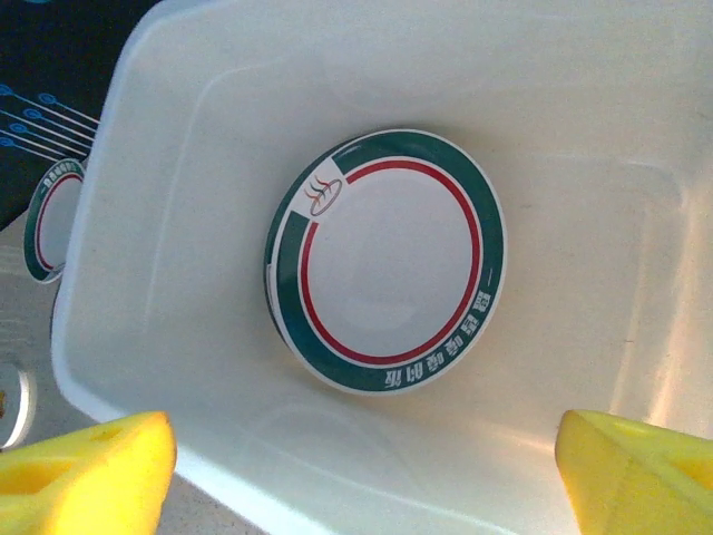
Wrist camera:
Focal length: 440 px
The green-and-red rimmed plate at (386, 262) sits 0.313 m from the camera.
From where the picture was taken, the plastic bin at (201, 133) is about 0.296 m away.
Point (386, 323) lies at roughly 0.305 m from the camera.
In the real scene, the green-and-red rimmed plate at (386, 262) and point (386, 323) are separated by 0.044 m, point to point.
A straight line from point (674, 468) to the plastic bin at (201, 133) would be 0.304 m long.
